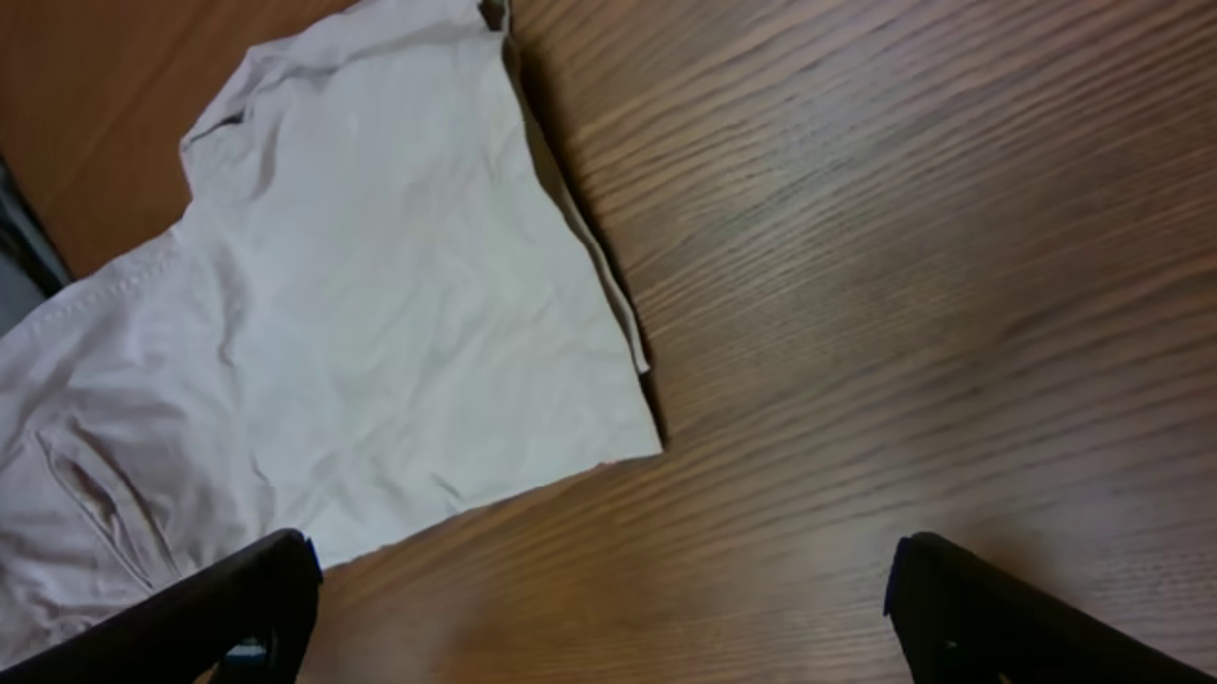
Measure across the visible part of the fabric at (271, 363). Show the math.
Actual span: about 34.0 cm
Opposite edges: (191, 132), (341, 560)
Apparent span = sqrt((341 - 191)^2 + (560 - 132)^2) = 454 px
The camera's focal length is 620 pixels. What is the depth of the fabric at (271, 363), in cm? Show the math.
Distance from the camera = focal length * actual span / apparent span = 620 * 34.0 / 454 = 46.4 cm
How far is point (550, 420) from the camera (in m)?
0.374
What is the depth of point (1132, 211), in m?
0.230
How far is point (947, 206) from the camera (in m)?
0.256
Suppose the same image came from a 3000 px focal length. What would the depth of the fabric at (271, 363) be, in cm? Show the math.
Distance from the camera = focal length * actual span / apparent span = 3000 * 34.0 / 454 = 224.7 cm
